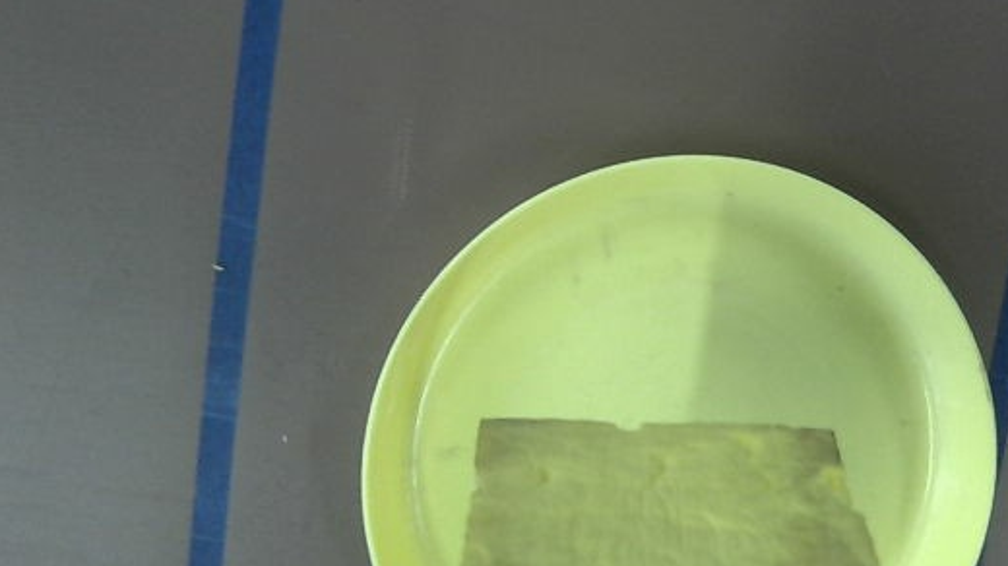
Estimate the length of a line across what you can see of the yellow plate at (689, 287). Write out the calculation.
True span ≈ 18.3 cm
Edges: (369, 428), (990, 397)
Apparent span = √((990 - 369)² + (428 - 397)²) = 622 px
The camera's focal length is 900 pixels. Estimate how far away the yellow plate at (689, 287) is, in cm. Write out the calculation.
Distance = focal length · true span / apparent span = 900 · 18.3 / 622 = 26.5 cm
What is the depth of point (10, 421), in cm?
25.7
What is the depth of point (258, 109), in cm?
25.3
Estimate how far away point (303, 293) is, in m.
0.26
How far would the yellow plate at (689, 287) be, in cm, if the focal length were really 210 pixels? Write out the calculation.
Distance = focal length · true span / apparent span = 210 · 18.3 / 622 = 6.2 cm
